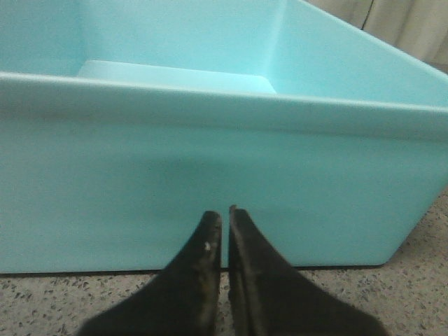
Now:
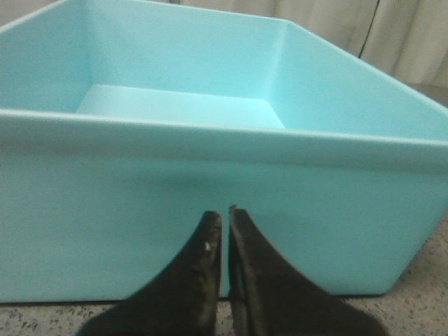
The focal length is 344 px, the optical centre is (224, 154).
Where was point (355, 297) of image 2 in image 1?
[354, 268]
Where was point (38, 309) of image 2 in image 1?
[33, 280]
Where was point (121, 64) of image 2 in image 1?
[116, 38]
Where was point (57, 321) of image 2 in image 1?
[51, 292]
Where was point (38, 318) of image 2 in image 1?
[32, 288]
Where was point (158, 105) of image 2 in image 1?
[154, 81]
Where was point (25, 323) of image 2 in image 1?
[18, 293]
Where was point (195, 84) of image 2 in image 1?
[192, 59]
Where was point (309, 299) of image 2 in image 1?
on the gripper
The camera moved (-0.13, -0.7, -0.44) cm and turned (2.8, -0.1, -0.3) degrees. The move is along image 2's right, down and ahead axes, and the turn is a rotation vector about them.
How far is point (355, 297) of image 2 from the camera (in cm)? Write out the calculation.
Match in image 1: (354, 268)
Lens distortion: small
Without the rotation = (354, 268) rotated by (-2.8, 0.1, 0.3) degrees = (356, 288)
Shift in y = 288 - 297 = -9 px, too small to triangulate
Estimated depth ≈ 20.2 cm
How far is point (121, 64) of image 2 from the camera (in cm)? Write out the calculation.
Match in image 1: (116, 38)
Lens distortion: small
Without the rotation = (116, 38) rotated by (-2.8, 0.1, 0.3) degrees = (119, 56)
Shift in y = 56 - 64 = -8 px, too small to triangulate
Estimated depth ≈ 39.5 cm
